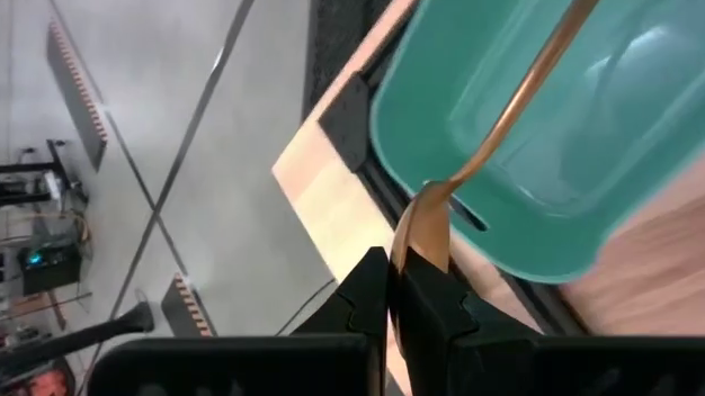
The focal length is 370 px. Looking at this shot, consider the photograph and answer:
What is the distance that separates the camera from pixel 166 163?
235.5 cm

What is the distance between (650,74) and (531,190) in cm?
9.1

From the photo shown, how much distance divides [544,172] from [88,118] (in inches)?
148.51

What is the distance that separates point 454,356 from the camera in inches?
2.28

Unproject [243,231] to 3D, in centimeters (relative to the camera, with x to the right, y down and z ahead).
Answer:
(-56.5, 17.3, 190.5)

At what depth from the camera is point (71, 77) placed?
10.514 ft

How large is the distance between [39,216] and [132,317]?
4.978 feet

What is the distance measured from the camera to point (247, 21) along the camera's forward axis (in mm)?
1663

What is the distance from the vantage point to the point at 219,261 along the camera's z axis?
2.108m

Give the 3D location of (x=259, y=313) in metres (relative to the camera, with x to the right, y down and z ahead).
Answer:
(-0.489, 0.609, 1.921)

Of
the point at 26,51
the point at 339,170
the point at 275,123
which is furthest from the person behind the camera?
the point at 26,51

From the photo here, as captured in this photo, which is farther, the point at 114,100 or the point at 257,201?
the point at 114,100

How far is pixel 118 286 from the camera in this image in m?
3.239

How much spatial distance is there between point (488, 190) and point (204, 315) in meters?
2.440

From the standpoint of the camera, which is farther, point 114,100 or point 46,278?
point 46,278

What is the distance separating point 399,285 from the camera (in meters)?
0.090

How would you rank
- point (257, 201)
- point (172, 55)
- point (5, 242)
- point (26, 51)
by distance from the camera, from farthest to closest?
point (26, 51) > point (5, 242) > point (172, 55) > point (257, 201)

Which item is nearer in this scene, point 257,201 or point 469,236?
point 469,236

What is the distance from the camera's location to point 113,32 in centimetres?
257.9

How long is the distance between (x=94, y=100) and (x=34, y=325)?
2.407 m

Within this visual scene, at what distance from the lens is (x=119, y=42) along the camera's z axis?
253.9cm

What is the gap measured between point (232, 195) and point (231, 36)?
2.565 feet

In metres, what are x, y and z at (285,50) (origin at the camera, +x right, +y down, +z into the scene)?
(-0.280, -0.620, 1.531)
